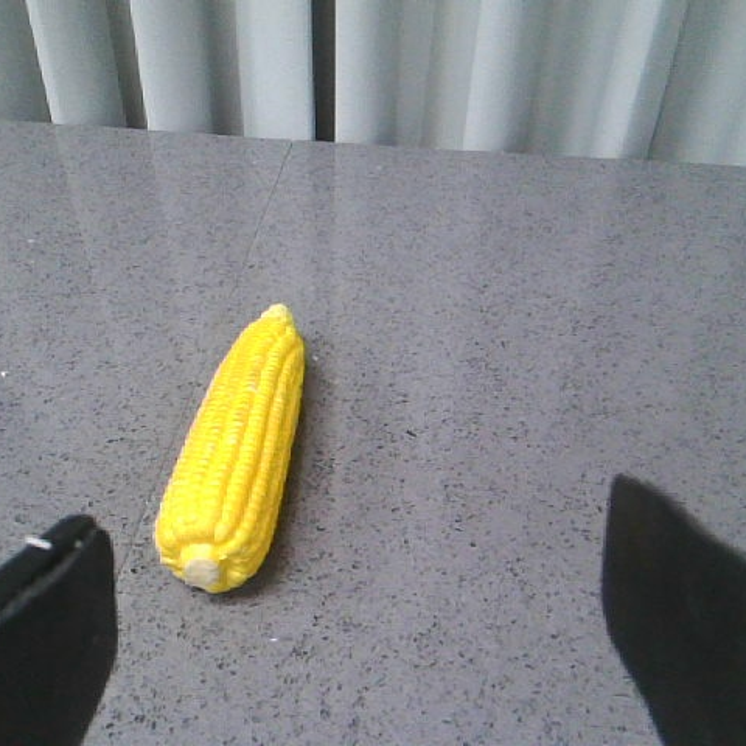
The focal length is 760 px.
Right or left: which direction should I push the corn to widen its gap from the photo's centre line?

left

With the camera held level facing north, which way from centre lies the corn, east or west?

west

